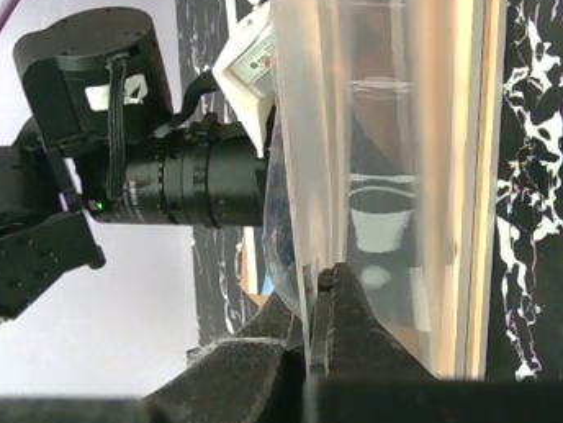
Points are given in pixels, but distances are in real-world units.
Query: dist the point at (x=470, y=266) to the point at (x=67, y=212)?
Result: about 0.226 meters
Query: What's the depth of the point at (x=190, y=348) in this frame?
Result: about 0.937 meters
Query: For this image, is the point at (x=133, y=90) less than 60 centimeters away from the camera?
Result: yes
